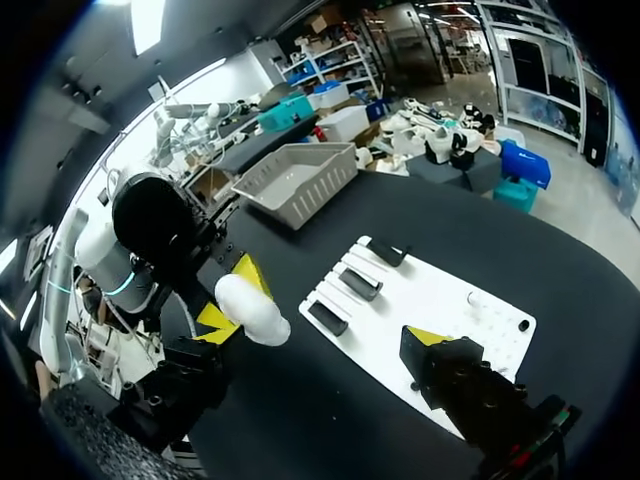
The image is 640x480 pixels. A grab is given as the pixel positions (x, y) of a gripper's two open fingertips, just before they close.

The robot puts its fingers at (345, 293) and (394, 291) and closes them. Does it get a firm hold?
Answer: No

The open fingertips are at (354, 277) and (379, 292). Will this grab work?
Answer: No

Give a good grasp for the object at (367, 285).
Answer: [[352, 302], [371, 277]]

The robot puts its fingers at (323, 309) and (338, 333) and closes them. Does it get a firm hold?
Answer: No

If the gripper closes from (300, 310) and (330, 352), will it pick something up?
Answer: No

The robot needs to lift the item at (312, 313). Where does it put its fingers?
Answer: [[320, 332], [341, 309]]

